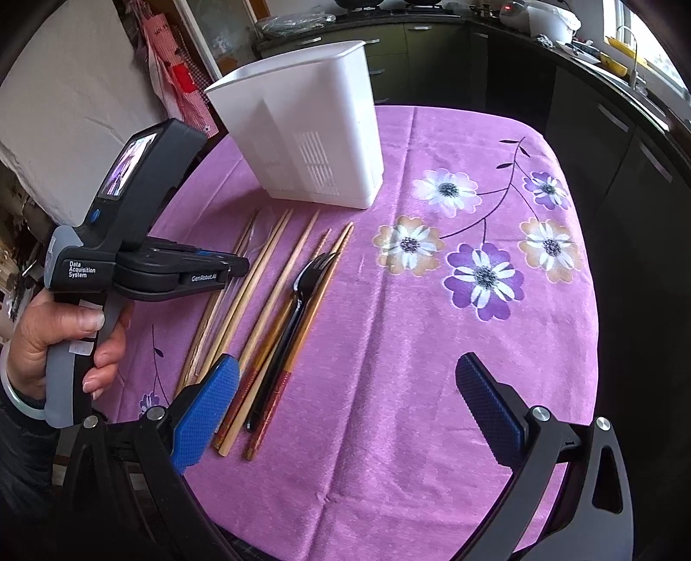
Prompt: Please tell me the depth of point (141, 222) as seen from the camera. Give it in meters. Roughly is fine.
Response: 0.11 m

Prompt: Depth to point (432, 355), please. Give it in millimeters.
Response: 181 mm

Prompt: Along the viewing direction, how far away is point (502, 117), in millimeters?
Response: 307 mm

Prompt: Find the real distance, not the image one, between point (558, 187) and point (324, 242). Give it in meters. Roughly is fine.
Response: 0.28 m

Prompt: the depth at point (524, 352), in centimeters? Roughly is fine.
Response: 16 cm

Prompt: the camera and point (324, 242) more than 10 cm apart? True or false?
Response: true

